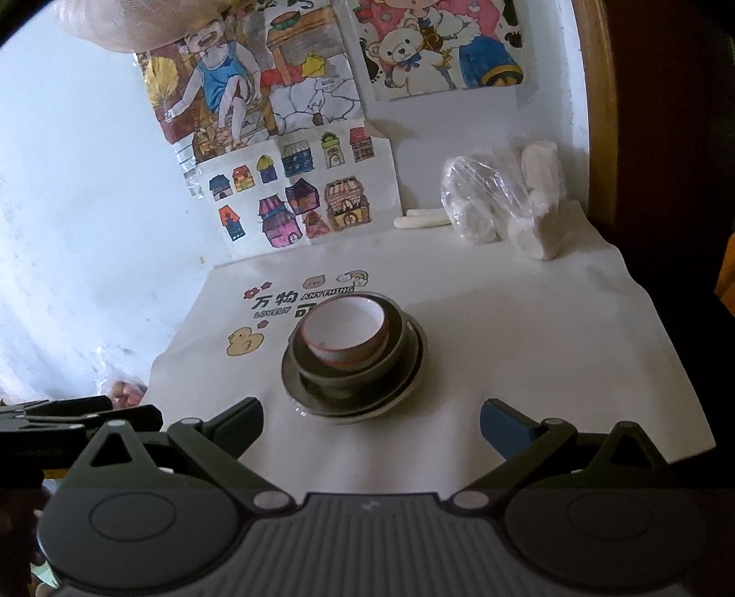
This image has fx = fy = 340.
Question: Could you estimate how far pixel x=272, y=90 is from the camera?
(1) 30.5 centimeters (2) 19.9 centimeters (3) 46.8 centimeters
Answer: 3

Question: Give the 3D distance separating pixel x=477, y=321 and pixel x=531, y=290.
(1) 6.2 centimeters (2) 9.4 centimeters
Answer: 2

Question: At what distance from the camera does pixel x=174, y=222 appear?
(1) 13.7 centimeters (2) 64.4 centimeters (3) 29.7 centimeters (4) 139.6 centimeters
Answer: 2

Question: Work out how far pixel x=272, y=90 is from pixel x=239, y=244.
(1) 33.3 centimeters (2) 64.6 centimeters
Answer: 1

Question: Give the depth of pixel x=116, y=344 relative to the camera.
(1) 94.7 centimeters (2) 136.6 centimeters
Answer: 1

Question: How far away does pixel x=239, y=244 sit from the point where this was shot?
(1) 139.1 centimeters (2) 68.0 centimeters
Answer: 2

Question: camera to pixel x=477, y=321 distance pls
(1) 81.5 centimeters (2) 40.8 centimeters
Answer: 2

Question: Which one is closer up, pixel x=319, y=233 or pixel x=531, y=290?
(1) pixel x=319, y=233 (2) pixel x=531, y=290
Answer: 2

